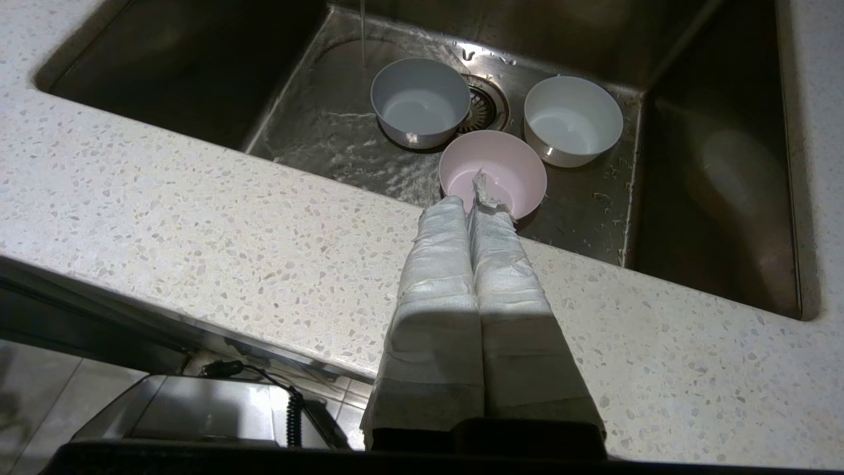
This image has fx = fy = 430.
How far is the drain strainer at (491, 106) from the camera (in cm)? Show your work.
Actual size ≈ 5.2 cm
Edge pixels: (470, 104), (508, 109)
Apparent size = √((508 − 470)² + (109 − 104)²) = 38 px
Depth = focal length × actual size / apparent size = 430 × 5.2 / 38 = 58.8 cm
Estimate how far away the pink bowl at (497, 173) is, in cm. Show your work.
Actual size ≈ 12.9 cm
Edge pixels: (439, 166), (546, 179)
Apparent size = √((546 − 439)² + (179 − 166)²) = 108 px
Depth = focal length × actual size / apparent size = 430 × 12.9 / 108 = 51.4 cm
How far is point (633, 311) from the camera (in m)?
0.229
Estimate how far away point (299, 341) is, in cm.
20.9
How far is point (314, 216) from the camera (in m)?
0.239
